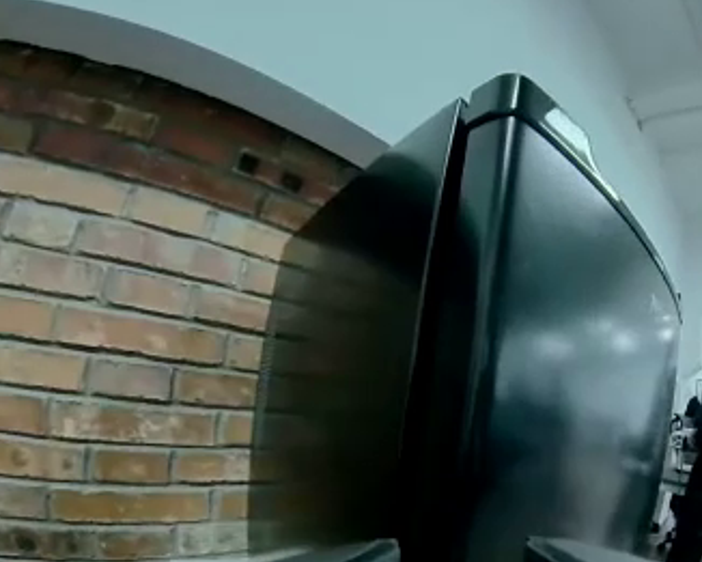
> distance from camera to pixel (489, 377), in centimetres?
11.5 cm
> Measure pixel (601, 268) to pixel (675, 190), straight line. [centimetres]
327.6 cm
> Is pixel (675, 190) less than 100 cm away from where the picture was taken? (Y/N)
N
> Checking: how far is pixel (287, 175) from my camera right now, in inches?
23.9 in
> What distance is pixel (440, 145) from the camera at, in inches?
7.2 in
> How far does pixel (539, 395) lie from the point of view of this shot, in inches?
4.9 in
